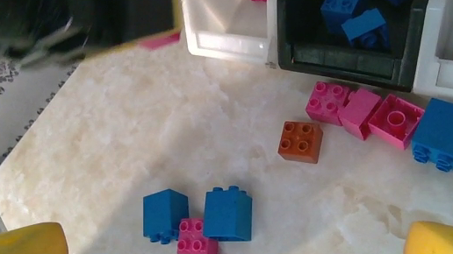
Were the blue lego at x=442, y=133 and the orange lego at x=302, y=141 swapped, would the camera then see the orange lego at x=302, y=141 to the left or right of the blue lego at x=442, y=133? right
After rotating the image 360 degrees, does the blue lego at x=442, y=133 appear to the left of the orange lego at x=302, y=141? no
